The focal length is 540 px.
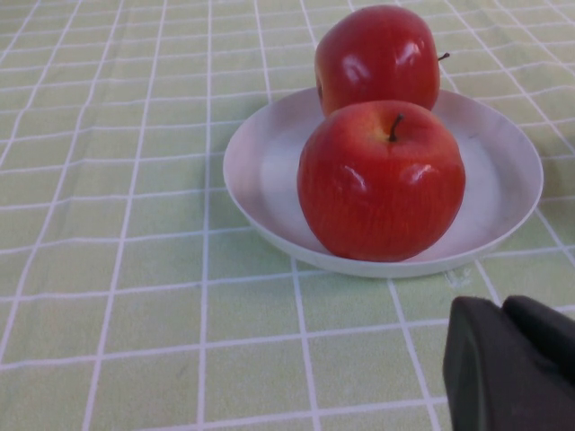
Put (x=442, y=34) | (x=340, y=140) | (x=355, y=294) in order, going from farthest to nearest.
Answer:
(x=442, y=34), (x=355, y=294), (x=340, y=140)

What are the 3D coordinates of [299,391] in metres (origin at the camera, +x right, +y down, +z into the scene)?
(0.007, 0.072, 0.240)

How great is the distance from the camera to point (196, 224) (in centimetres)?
32.5

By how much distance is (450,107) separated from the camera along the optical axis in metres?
0.380

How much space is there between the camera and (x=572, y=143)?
0.366 m

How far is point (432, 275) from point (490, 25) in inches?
13.08

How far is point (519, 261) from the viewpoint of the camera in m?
0.290

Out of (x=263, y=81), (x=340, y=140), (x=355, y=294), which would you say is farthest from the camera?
(x=263, y=81)

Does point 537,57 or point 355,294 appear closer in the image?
point 355,294

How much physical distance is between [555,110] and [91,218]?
330 mm

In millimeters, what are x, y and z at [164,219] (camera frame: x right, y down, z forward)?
(-72, -5, 329)

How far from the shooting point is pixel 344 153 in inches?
9.70

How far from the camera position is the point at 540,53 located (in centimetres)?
46.5

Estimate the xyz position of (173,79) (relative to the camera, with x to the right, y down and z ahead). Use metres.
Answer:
(-0.094, -0.126, 0.465)

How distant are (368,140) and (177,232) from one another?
0.131m

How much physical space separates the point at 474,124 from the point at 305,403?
0.231 m

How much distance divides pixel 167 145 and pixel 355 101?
5.65 inches

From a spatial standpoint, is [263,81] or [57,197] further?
[263,81]

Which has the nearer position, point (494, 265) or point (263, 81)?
point (494, 265)

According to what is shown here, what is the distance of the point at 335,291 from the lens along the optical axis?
0.280 m

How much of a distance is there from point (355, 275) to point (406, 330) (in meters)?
0.037

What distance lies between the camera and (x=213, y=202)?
1.113 feet

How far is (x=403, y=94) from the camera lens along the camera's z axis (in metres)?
0.313
